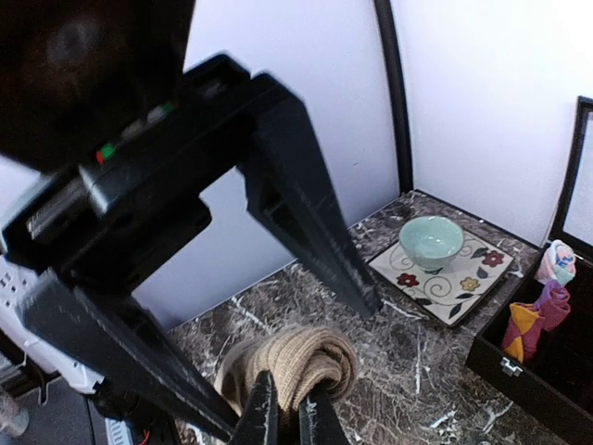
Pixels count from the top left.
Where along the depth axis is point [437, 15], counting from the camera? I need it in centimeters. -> 47.6 cm
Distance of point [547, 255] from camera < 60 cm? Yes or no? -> Yes
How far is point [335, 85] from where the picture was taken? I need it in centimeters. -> 60.9 cm
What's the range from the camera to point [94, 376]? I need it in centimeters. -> 30.8 cm
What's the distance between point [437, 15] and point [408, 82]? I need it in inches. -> 7.4 in
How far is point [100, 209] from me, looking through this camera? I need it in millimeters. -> 73 mm
